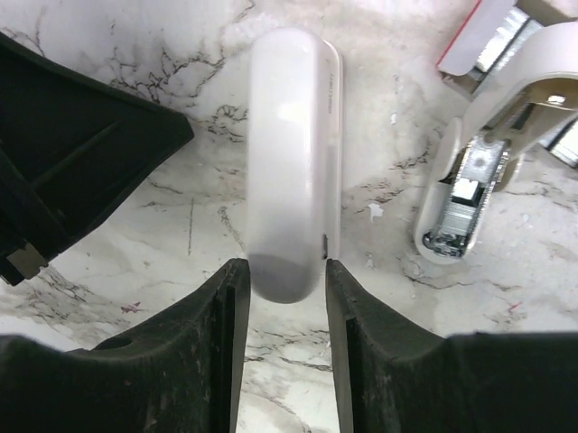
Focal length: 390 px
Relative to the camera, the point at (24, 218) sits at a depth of 119 millimetres.
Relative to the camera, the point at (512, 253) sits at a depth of 182 millimetres.
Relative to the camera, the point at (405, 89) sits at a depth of 170 millimetres.
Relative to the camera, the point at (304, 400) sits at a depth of 230 millimetres.
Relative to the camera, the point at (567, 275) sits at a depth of 180 millimetres.
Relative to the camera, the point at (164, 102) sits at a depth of 192 millimetres.
